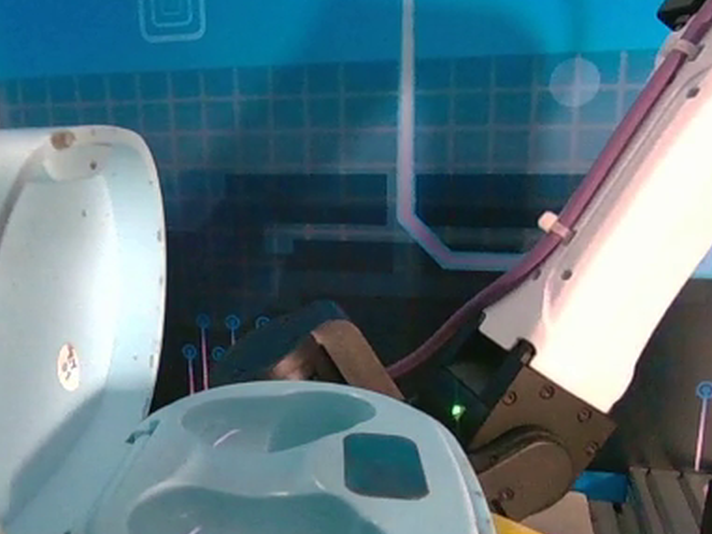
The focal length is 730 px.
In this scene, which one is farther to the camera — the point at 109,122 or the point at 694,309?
the point at 109,122

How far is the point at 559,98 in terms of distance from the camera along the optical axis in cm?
69.7

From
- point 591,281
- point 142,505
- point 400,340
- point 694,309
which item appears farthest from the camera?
point 400,340

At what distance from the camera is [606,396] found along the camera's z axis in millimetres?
330

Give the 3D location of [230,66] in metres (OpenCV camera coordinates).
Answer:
(-0.130, -0.208, 0.751)

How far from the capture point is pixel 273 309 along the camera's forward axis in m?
0.797

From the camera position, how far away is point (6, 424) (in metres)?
0.068

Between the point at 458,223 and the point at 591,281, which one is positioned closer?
the point at 591,281

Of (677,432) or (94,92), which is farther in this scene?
(94,92)

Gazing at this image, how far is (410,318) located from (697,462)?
1.015 feet

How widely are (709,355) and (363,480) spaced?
71.9cm

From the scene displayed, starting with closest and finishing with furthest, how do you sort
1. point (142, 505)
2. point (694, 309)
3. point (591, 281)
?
point (142, 505), point (591, 281), point (694, 309)

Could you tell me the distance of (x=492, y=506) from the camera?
12.15 inches

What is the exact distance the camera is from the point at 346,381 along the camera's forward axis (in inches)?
12.09

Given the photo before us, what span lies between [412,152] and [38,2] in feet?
1.458

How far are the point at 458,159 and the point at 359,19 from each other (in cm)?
16.6

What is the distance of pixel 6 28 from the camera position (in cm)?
78.9

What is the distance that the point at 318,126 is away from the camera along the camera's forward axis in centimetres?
74.6

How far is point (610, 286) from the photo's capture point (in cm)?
32.5

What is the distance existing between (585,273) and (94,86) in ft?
2.082

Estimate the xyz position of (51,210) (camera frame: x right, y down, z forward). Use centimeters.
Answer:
(-3.4, -0.6, 7.7)

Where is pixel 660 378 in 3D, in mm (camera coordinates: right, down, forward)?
(290, 107, 726)
